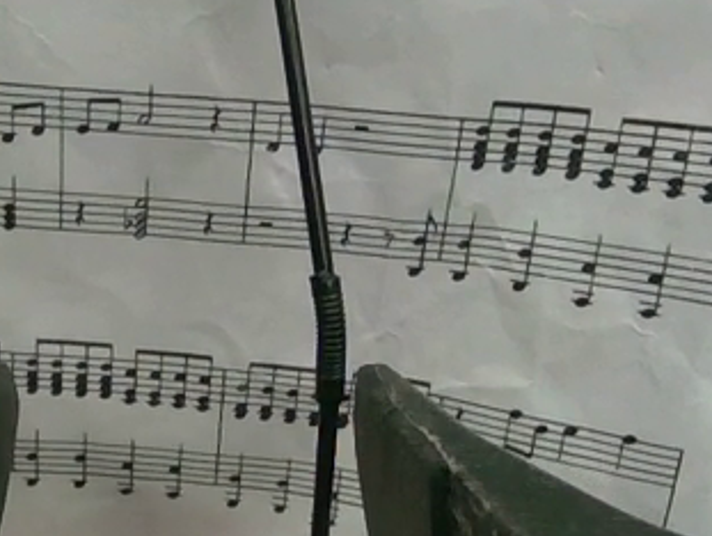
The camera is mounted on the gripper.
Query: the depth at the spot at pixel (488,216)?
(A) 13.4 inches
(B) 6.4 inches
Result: (B) 6.4 inches
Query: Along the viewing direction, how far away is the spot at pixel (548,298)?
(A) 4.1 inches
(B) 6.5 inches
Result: (B) 6.5 inches
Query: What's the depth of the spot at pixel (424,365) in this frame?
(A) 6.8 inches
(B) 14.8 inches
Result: (A) 6.8 inches
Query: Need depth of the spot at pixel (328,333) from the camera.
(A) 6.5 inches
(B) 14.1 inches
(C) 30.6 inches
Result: (A) 6.5 inches
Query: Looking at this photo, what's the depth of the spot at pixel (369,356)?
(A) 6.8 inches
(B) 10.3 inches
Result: (A) 6.8 inches
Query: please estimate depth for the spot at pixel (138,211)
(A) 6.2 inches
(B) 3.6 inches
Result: (A) 6.2 inches
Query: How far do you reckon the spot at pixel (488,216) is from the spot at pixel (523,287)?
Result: 0.6 inches.
